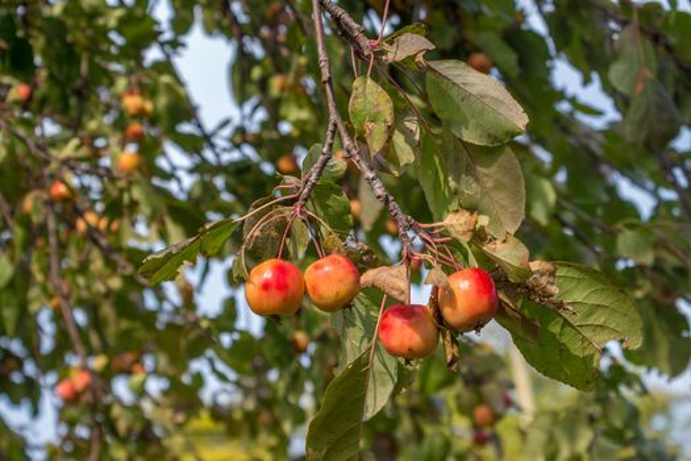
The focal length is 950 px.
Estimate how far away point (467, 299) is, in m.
0.851
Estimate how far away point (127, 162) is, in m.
2.332
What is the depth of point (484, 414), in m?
3.084
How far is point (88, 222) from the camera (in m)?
2.749
